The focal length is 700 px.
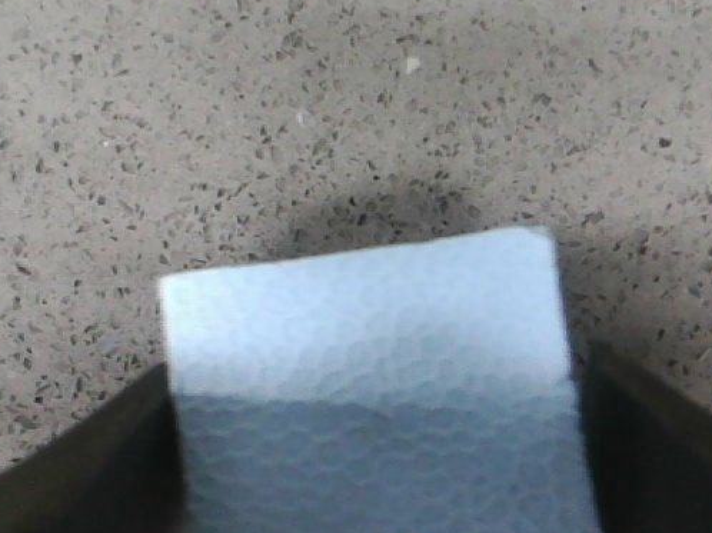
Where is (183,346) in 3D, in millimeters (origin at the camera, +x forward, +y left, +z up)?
(103, 25, -11)

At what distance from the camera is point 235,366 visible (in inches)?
4.01

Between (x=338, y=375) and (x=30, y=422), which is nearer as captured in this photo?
(x=338, y=375)

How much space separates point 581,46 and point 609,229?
0.148ft

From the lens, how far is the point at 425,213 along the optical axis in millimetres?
165

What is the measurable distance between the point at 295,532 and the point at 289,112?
10.2 centimetres

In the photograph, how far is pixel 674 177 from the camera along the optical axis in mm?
163

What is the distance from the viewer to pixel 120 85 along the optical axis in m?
0.17

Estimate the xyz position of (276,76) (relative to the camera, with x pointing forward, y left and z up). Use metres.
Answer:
(0.169, 0.019, 0.046)

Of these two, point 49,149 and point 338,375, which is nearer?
point 338,375

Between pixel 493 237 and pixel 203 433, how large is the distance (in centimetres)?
5.0

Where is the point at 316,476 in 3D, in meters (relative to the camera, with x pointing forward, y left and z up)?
(0.099, 0.005, -0.029)

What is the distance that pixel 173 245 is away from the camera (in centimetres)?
16.7

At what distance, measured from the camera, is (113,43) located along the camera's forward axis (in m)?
0.17

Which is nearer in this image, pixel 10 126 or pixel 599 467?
pixel 599 467

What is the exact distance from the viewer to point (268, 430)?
10.0 centimetres

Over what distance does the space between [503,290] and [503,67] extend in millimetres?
83

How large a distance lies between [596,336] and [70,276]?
0.403ft

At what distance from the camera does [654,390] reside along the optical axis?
9.4 centimetres

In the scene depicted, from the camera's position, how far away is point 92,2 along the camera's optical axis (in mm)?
172

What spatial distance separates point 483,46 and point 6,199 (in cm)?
11.9
